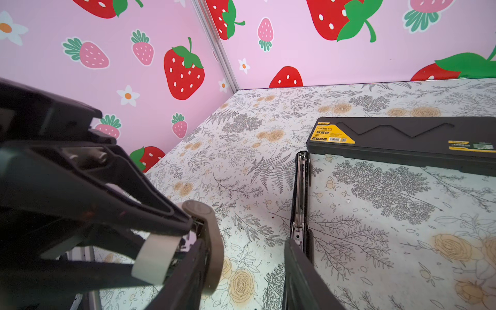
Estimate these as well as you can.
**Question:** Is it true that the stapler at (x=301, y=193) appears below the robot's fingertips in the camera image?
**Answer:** No.

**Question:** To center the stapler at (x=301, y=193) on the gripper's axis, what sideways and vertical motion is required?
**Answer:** Right 91mm / down 93mm.

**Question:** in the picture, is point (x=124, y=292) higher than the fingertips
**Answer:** No.

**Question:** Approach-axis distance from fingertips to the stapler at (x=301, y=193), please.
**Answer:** 155mm.

